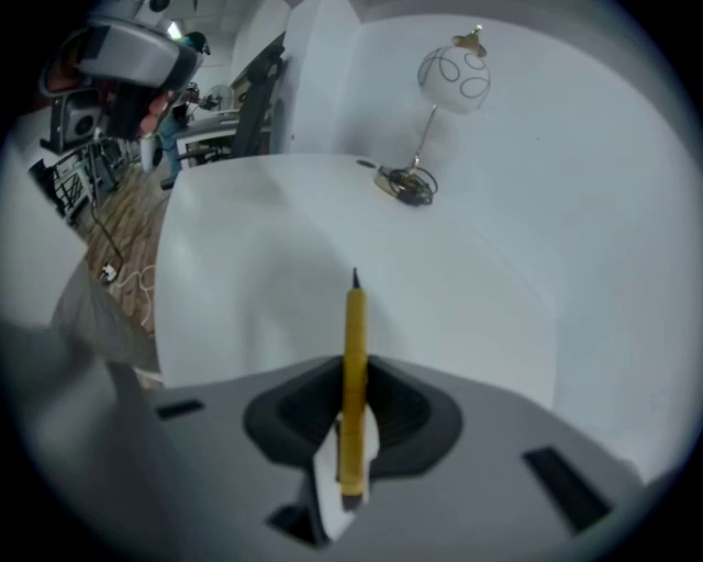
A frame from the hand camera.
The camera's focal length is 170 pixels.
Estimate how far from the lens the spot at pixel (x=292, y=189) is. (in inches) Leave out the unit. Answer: 11.1
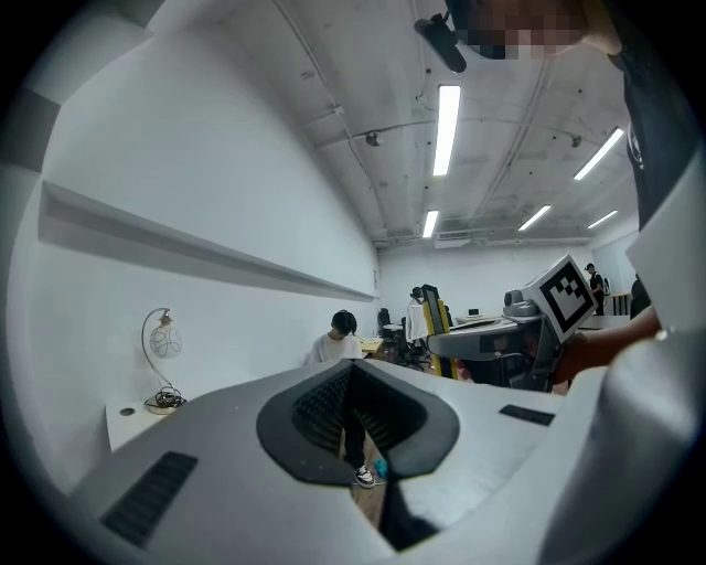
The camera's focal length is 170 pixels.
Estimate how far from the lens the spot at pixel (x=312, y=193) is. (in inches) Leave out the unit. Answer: 63.1
